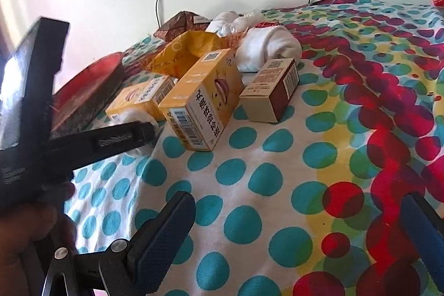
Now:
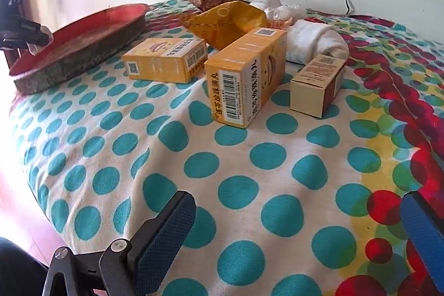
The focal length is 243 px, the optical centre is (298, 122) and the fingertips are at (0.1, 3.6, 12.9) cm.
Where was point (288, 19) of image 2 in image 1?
[244, 29]
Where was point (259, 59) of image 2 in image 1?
[202, 87]
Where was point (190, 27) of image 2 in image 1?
[153, 69]
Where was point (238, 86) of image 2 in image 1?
[189, 118]
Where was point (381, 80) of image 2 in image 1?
[338, 65]
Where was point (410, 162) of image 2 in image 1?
[366, 147]
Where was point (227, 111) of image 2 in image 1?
[191, 140]
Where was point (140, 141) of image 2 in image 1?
[132, 184]
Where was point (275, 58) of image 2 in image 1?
[224, 79]
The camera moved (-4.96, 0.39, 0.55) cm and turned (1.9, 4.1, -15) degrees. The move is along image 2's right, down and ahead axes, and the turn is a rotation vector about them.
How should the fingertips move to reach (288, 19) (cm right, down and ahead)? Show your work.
Same point in image 1: (244, 29)
Lens distortion: small
With the camera's turn undone = (244, 29) rotated by (-1.9, -4.1, 15) degrees = (252, 24)
Shift in x = 252 - 288 = -36 px
Pixels from centre = 252 - 298 = -46 px
Depth = (focal length · move right - pixels from centre · move ahead) / shift = (243 · (-4.96) - (-46) · 0.55) / (-36) = (-1205.28 - (-25.3)) / (-36) = -1179.98 / (-36) = 32.8 cm
Right of the camera ≈ -1.4 cm
Down from the camera ≈ -15.0 cm
Offset = (right, down, depth) - fingertips = (-1.4, -15.0, 32.8) - (0.1, 3.6, 12.9) = (-1.5, -18.6, 19.9) cm
Would closing now pinch that exact spot? no
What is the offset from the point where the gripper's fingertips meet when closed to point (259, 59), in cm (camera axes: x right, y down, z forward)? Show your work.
Same point in image 1: (202, 87)
Lens distortion: small
With the camera's turn undone = (202, 87) rotated by (-1.9, -4.1, 15) degrees = (194, 68)
Shift in x = 194 - 259 = -65 px
Pixels from centre = 194 - 298 = -104 px
Depth = (focal length · move right - pixels from centre · move ahead) / shift = (243 · (-4.96) - (-104) · 0.55) / (-65) = (-1205.28 - (-57.2)) / (-65) = -1148.08 / (-65) = 17.7 cm
Right of the camera ≈ -2.9 cm
Down from the camera ≈ -4.8 cm
Offset = (right, down, depth) - fingertips = (-2.9, -4.8, 17.7) - (0.1, 3.6, 12.9) = (-3.0, -8.4, 4.8) cm
Would closing now pinch that exact spot? no
